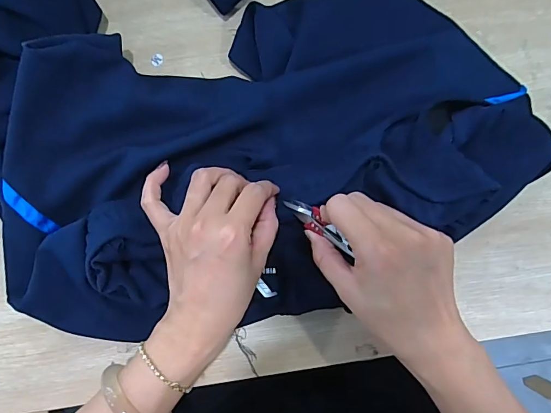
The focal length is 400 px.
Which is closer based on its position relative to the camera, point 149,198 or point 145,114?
point 149,198

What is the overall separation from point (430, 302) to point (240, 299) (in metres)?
0.13

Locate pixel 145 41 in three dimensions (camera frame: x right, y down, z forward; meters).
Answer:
(-0.121, -0.151, 0.377)

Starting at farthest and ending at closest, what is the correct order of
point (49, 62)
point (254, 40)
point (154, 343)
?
point (254, 40) > point (49, 62) > point (154, 343)

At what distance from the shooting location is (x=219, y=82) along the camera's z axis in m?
0.36

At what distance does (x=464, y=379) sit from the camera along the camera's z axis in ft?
0.85

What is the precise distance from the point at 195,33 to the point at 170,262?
218mm

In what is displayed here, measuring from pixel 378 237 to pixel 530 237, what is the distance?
208mm

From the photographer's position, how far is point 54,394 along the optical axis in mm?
336

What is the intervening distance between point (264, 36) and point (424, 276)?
0.24m

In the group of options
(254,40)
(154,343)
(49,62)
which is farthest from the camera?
(254,40)

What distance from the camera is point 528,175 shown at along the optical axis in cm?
34.3

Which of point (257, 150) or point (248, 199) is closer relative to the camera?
point (248, 199)

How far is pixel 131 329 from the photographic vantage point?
0.33 m

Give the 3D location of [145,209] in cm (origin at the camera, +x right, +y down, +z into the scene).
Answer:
(-9.9, 0.3, 29.8)

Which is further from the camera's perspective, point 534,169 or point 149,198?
point 534,169

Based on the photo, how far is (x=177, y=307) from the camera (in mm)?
288

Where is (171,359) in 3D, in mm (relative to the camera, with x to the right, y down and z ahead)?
(-75, 109, 274)

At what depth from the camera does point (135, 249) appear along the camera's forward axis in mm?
317

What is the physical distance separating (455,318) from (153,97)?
0.955 feet

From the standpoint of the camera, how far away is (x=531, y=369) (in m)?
1.14

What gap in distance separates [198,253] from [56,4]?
0.24m

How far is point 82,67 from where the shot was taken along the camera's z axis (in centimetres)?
32.8
